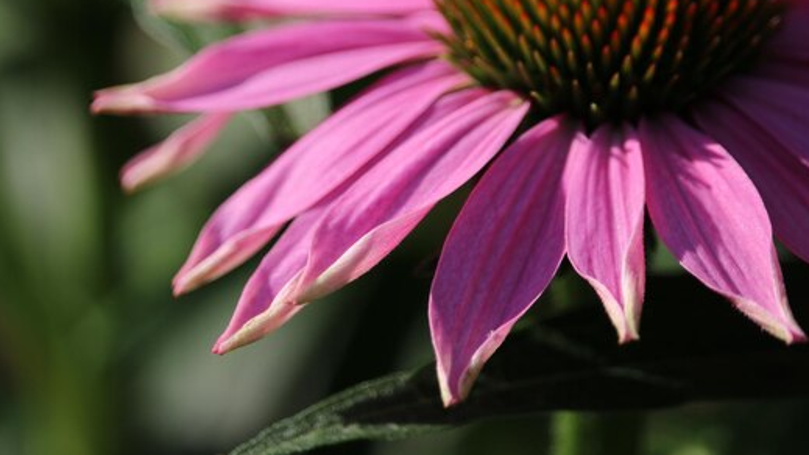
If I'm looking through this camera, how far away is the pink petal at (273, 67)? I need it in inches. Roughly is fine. About 9 in
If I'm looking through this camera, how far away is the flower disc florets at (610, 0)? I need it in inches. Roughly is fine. About 9 in
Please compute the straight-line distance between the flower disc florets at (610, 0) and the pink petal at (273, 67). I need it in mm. About 33 mm
